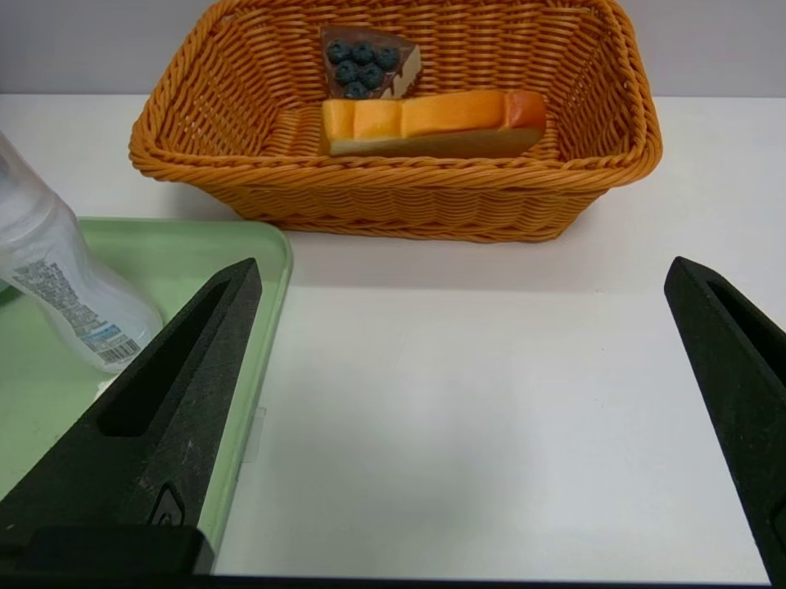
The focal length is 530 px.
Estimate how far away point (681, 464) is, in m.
0.266
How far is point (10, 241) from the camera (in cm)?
21.8
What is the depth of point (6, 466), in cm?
28.0
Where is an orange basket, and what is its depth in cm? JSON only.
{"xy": [227, 128], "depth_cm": 37.6}
